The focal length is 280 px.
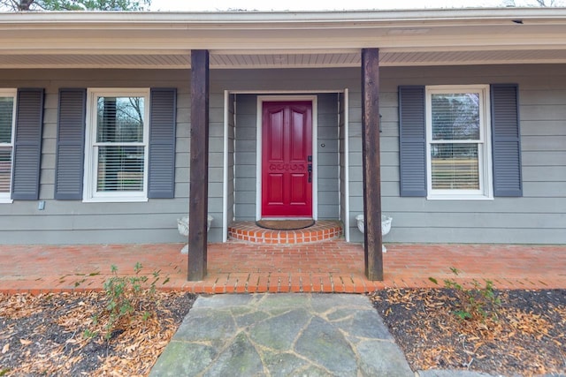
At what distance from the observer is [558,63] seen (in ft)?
11.1

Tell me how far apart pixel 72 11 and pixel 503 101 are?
4604mm

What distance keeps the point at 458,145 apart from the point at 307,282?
8.99ft

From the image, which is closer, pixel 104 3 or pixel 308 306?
pixel 308 306

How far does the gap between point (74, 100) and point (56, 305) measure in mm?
2588

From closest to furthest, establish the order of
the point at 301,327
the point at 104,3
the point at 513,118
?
the point at 301,327, the point at 513,118, the point at 104,3

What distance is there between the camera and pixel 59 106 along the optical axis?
139 inches

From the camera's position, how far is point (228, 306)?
2117 mm

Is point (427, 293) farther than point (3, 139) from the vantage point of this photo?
No

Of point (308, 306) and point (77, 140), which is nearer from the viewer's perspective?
point (308, 306)

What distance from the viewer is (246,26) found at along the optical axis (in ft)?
7.68

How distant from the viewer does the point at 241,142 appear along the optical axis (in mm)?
4129

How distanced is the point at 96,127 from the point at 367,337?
12.7 feet

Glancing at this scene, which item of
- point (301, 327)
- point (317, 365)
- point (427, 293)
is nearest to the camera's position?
point (317, 365)

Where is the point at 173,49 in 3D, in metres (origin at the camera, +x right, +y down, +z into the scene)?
(-1.00, -1.28, 2.58)

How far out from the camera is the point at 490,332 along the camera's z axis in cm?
176

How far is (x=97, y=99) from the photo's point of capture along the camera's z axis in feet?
11.9

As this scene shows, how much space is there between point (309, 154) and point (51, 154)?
337 cm

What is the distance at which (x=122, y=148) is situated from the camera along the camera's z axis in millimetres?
3645

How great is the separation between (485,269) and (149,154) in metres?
3.93

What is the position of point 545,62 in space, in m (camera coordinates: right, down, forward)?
(3.06, -1.47, 3.29)

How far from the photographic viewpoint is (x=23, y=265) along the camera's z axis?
285cm

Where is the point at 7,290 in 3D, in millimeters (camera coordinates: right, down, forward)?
(-2258, 841, 2312)
